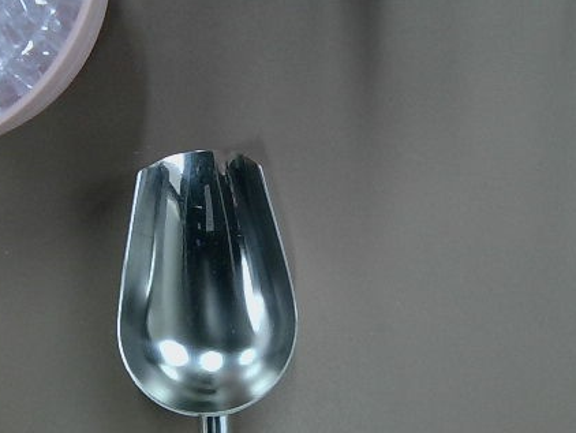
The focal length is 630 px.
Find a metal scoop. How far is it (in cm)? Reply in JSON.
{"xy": [206, 310], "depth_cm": 34.5}
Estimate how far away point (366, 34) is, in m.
0.358
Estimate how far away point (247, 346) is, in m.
0.344
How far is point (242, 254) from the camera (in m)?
0.348
